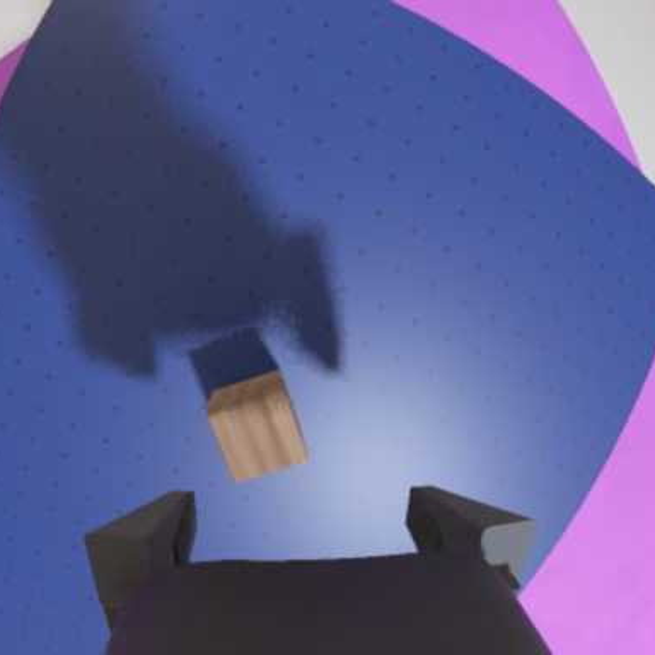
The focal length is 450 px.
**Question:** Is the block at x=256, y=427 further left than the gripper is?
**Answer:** yes

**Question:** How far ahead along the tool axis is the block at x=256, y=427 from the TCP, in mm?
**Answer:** around 29 mm

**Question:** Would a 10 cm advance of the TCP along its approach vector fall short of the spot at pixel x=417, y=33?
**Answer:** no

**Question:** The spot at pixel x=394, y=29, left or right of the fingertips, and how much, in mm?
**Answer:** 43 mm to the right

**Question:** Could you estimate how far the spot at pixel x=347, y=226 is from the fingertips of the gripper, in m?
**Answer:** around 0.108 m

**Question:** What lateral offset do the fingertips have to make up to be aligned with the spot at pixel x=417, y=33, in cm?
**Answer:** 5.3 cm to the right

